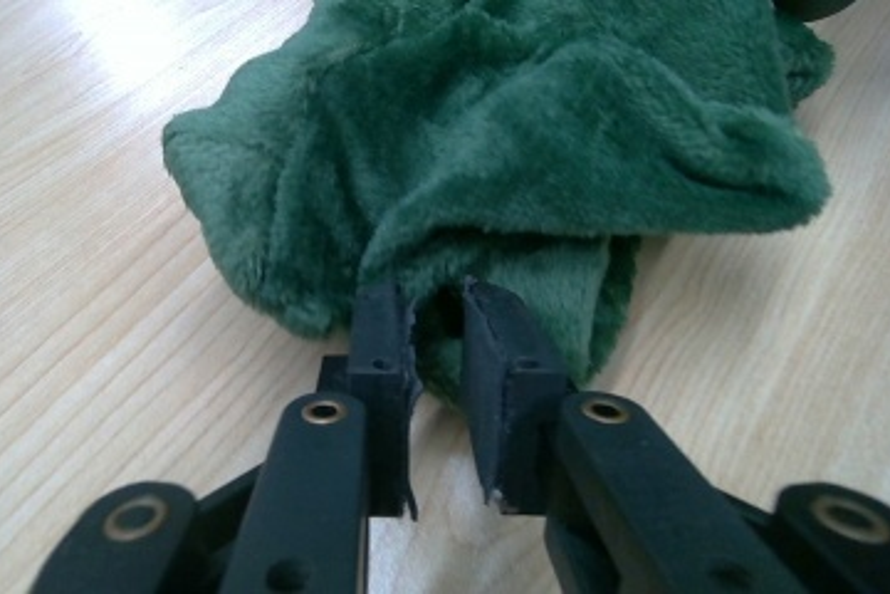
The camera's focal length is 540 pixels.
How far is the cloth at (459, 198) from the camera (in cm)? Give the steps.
True span ≈ 12.9 cm
Edge pixels: (186, 198), (824, 198)
Apparent span = 824 - 186 = 638 px
Distance from the camera = focal length · true span / apparent span = 540 · 12.9 / 638 = 10.9 cm
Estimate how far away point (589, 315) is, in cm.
11.4
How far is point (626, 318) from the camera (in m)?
0.14
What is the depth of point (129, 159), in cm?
20.7
